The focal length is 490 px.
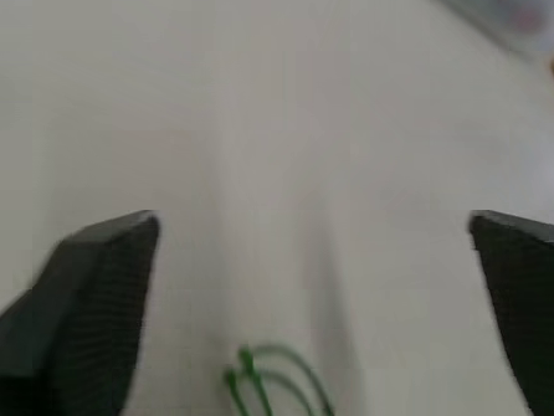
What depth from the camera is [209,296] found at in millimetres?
141

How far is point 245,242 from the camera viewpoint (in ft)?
0.52

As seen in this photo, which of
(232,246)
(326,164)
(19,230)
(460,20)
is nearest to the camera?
(19,230)

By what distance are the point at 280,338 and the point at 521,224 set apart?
0.283ft

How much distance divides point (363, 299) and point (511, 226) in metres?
0.10

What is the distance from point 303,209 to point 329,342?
0.05m

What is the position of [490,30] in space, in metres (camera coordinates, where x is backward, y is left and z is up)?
(-0.436, -0.193, 0.161)

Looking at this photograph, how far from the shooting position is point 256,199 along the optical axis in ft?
0.56

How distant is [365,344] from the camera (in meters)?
0.17

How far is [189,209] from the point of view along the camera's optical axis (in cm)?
15.1

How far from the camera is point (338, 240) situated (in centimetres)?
18.8

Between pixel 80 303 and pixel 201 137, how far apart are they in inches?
4.40

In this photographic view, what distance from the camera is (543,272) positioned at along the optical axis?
0.07 m

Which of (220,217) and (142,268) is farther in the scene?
(220,217)

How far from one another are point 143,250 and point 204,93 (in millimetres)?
102

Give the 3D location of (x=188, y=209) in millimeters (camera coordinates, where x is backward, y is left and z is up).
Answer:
(-151, 27, 0)

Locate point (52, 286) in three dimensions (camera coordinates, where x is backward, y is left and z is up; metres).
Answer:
(-0.065, 0.030, -0.010)

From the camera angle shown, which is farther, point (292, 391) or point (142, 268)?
point (292, 391)

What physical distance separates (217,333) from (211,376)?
0.039ft

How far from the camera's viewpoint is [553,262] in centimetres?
7.2

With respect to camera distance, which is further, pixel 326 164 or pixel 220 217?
pixel 326 164

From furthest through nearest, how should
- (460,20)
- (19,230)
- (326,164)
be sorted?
(460,20) → (326,164) → (19,230)

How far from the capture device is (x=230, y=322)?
14.2cm
